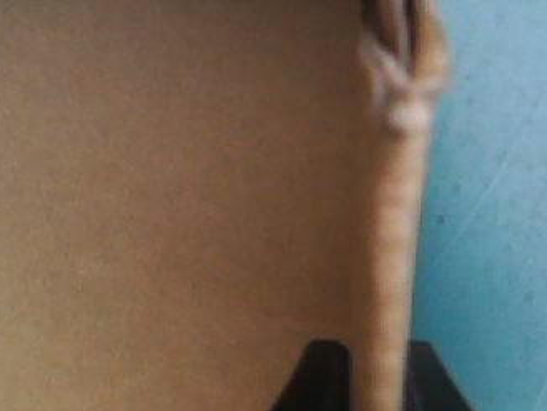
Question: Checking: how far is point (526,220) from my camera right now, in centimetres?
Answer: 20.6

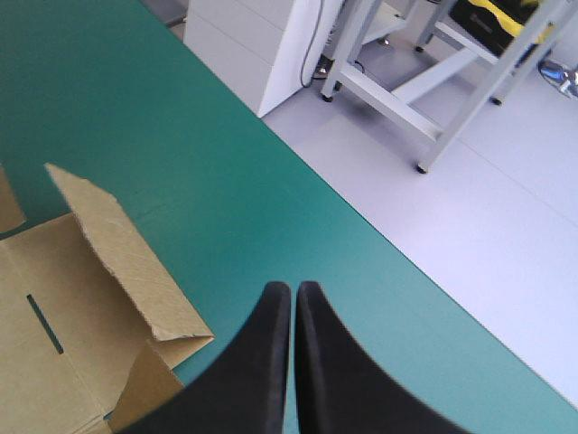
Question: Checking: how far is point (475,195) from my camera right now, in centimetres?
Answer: 174.0

